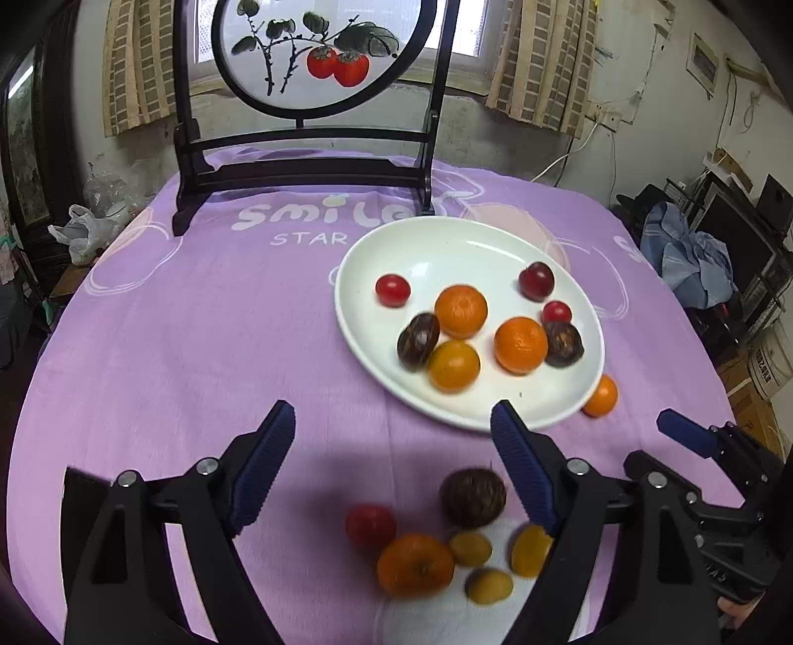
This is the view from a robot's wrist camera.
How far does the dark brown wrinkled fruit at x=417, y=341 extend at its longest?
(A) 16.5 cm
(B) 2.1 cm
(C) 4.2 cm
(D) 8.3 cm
C
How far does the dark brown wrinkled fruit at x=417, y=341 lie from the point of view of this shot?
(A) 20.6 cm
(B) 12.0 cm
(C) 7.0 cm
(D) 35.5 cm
A
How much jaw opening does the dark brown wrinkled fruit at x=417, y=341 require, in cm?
2.5 cm.
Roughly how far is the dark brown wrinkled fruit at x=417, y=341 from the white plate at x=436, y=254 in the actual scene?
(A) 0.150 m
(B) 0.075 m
A
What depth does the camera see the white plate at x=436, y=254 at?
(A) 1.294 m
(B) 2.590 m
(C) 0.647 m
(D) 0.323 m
D
